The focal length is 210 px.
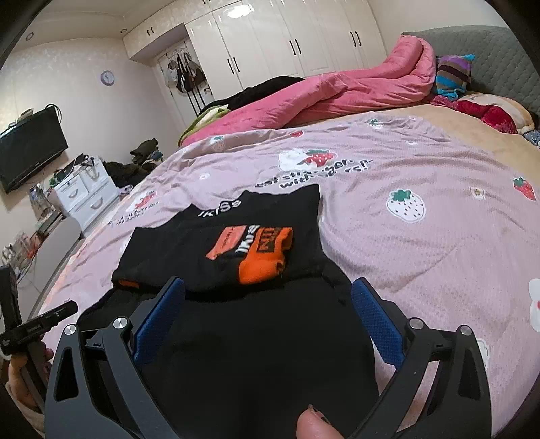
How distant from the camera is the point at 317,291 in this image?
0.644ft

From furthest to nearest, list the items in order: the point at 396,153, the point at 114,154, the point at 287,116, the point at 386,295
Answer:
the point at 114,154 → the point at 287,116 → the point at 396,153 → the point at 386,295

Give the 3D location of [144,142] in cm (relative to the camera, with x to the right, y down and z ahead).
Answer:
(-148.6, -94.7, 202.5)

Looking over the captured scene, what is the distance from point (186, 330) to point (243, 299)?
0.075 m

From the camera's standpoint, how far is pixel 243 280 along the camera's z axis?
0.224 metres

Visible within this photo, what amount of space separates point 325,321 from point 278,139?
2.151 ft

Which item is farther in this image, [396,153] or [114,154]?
[114,154]

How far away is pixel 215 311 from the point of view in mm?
210

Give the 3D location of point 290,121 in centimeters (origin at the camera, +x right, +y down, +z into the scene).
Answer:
(9.7, -44.5, 84.2)

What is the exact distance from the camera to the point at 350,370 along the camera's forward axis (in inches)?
4.43

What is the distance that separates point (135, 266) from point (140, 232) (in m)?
0.104

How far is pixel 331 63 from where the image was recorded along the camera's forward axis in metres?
1.928

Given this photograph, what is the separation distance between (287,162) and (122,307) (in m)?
0.470

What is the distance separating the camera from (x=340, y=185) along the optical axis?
13.57 inches

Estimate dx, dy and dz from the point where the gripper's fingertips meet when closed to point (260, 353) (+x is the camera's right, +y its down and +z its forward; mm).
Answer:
(-8, 73, 19)

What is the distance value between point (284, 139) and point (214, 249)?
520 millimetres

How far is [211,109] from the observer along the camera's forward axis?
1.168 metres

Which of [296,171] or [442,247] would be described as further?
[296,171]

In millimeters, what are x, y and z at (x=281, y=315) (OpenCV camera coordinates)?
(13, 88, 180)

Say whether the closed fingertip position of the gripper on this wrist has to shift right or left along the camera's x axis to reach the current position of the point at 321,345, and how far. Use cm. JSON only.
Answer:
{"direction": "right", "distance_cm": 4.0}

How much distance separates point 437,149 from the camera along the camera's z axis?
1.072 ft

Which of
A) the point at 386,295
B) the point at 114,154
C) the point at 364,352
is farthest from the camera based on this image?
the point at 114,154

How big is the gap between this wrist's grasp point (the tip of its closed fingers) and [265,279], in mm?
96

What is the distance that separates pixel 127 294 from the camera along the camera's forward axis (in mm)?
267

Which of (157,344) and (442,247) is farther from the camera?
(442,247)

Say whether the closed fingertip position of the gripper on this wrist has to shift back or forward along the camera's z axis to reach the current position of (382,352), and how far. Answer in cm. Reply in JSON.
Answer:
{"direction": "back", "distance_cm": 6.3}

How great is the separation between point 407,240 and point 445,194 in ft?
0.429
